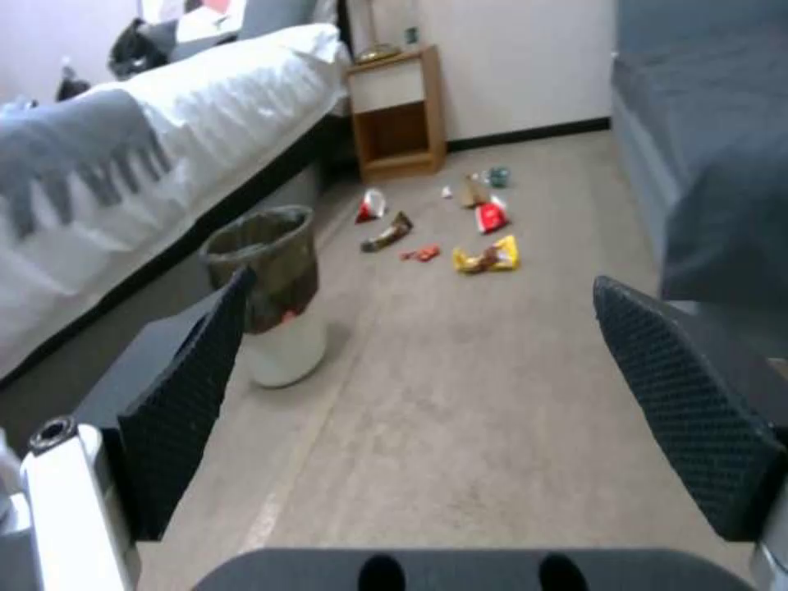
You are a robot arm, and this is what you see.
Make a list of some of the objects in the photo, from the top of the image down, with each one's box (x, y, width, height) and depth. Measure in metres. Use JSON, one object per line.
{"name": "gray sofa", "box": [612, 0, 176, 356], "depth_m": 0.871}
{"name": "black bag", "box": [108, 18, 69, 62], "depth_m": 1.943}
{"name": "white bed", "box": [0, 24, 349, 354], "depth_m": 1.203}
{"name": "wooden nightstand", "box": [348, 46, 98, 136], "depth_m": 2.169}
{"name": "gray fringed blanket", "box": [0, 89, 171, 150], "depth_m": 0.899}
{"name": "red and white wrapper", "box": [355, 188, 31, 35], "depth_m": 1.640}
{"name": "red and white wrapper", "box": [474, 195, 35, 39], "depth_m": 1.349}
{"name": "white trash can", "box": [200, 206, 127, 181], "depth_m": 0.871}
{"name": "brown candy wrapper", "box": [360, 212, 54, 41], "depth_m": 1.448}
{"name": "yellow candy wrapper", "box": [452, 236, 68, 38], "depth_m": 1.119}

